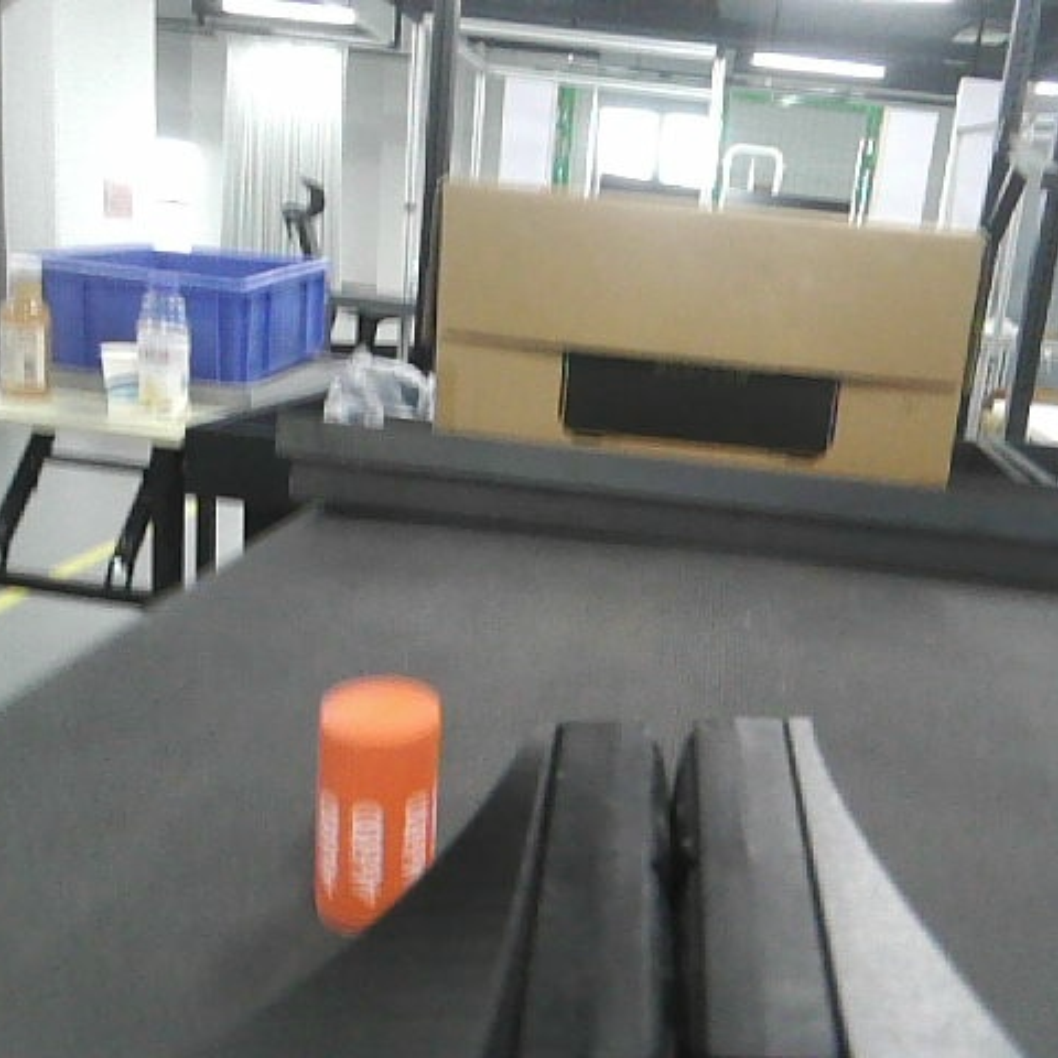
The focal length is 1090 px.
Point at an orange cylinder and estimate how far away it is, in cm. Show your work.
Pixel: (380, 721)
Edges: (318, 801), (435, 806)
Span in pixels = sqrt((435 - 318)^2 + (806 - 801)^2) = 117 px
Real span: about 4.2 cm
Distance from the camera = focal length * real span / span in pixels = 1090 * 4.2 / 117 = 39.1 cm
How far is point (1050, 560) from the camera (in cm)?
91.4
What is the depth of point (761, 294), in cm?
90.5
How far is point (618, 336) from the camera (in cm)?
91.6
